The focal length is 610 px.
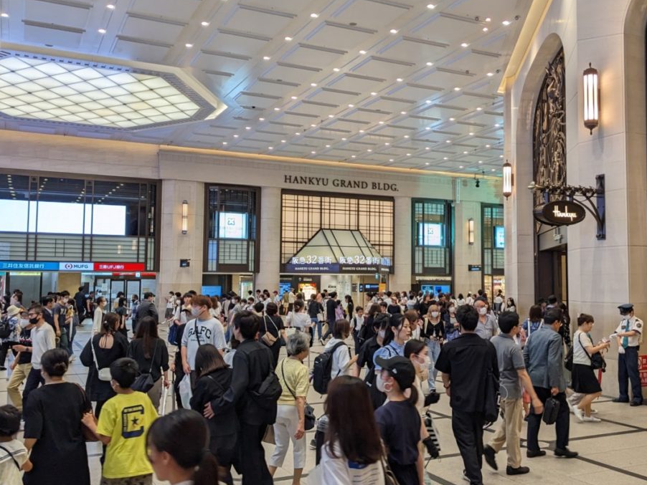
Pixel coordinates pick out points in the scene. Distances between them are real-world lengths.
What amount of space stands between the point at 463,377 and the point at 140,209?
25.0 m

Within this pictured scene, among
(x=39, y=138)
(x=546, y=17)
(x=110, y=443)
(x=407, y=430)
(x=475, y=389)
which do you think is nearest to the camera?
(x=407, y=430)

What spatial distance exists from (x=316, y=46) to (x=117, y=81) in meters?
6.30

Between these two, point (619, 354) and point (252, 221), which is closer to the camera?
point (619, 354)

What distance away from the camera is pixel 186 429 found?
2188 mm

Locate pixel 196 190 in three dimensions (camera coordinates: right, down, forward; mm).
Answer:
(-5997, -2449, 28740)

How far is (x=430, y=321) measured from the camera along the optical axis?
1093 centimetres

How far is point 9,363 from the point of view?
9.74 m

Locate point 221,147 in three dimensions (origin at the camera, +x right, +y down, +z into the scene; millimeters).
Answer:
(-4739, -4393, 28096)

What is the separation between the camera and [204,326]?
6940 millimetres

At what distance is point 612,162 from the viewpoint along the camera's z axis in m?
9.60

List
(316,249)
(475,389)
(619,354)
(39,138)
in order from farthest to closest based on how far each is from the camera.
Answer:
(316,249) > (39,138) > (619,354) > (475,389)

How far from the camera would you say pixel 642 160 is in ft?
31.2

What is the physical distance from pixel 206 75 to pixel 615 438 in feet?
48.0

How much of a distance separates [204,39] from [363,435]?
14110mm

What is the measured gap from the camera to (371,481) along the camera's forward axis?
2.72m

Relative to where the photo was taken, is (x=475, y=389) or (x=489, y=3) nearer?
(x=475, y=389)

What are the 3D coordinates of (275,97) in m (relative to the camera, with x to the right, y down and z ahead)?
(-1.58, -4.77, 19.81)

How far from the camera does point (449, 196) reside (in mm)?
34675

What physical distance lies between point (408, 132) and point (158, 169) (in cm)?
1167

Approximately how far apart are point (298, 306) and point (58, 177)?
16800 millimetres

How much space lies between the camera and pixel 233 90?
19.1 m

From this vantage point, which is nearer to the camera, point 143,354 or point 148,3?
point 143,354
